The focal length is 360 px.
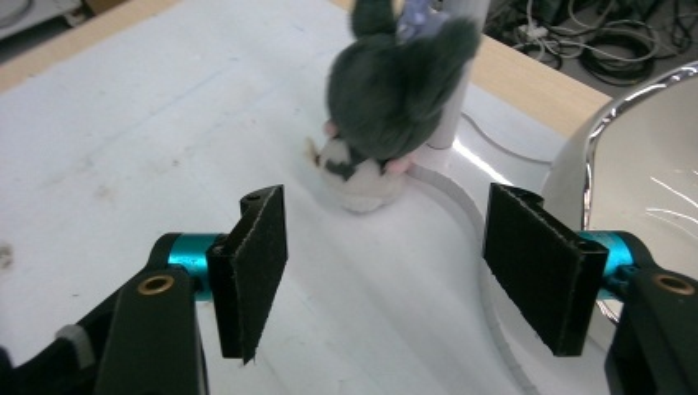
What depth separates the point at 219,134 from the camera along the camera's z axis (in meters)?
0.276

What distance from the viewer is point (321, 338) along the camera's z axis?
19.2cm

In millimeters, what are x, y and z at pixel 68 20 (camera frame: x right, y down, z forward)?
(-1158, -730, 1469)

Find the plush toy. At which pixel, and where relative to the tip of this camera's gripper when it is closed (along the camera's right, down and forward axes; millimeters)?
(387, 99), offset (9, -50, 48)

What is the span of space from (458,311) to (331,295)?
0.230 ft

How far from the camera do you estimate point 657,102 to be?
13.9cm

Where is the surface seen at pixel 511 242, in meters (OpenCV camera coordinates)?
(0.042, 0.012, 0.093)

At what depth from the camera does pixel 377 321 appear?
19.4 centimetres

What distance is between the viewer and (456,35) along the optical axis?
13.2 cm

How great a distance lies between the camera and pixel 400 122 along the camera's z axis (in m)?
0.164

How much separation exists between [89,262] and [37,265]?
36 mm

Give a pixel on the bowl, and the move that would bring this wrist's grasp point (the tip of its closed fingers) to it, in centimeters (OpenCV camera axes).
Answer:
[642, 155], offset (12.6, -2.6, 5.0)

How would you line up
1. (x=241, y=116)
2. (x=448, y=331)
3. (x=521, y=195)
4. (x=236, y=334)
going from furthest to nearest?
(x=241, y=116) → (x=448, y=331) → (x=521, y=195) → (x=236, y=334)

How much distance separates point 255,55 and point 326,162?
17.5cm

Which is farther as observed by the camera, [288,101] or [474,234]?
[288,101]

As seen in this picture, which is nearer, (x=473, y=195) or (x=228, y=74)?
(x=473, y=195)

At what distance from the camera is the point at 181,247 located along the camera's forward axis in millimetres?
77

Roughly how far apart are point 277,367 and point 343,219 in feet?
0.302

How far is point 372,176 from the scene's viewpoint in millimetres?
198
